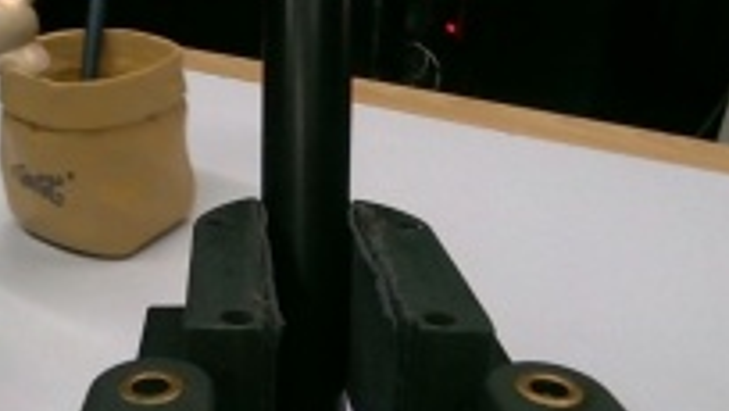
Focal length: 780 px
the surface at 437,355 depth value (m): 0.07
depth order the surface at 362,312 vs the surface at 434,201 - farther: surface at 434,201
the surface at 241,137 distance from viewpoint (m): 0.43
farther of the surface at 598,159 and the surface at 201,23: surface at 201,23
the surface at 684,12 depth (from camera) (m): 1.72
